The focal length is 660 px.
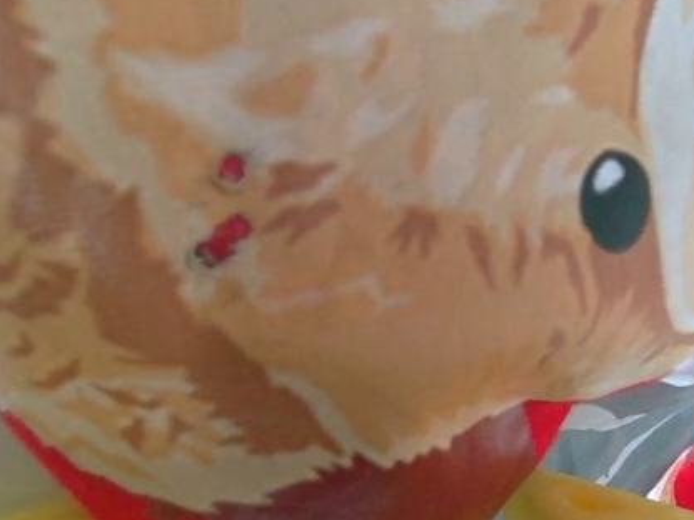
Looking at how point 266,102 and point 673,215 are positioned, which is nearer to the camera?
point 266,102

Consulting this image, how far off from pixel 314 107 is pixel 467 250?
0.053ft

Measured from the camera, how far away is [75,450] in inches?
1.87

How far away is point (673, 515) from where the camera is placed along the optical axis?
0.07 m

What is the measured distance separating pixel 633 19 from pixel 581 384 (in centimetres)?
3.2

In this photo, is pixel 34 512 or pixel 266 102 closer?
pixel 266 102

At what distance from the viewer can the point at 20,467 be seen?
80 millimetres

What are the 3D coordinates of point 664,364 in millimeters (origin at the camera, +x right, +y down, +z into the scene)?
(33, 11, 68)

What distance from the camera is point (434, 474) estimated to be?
0.06 metres

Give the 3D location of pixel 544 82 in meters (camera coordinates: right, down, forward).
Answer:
(0.014, -0.013, 0.048)

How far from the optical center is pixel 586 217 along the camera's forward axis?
0.05 meters

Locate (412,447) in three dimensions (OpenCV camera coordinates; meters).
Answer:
(0.005, 0.015, 0.052)

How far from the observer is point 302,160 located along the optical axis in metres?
0.04

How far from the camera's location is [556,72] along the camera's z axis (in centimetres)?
4.8

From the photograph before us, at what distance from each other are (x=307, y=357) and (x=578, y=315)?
0.081 ft

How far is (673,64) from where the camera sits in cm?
5.4

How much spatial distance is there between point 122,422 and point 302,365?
0.044ft

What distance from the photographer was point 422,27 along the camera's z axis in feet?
0.14

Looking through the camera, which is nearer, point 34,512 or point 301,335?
point 301,335
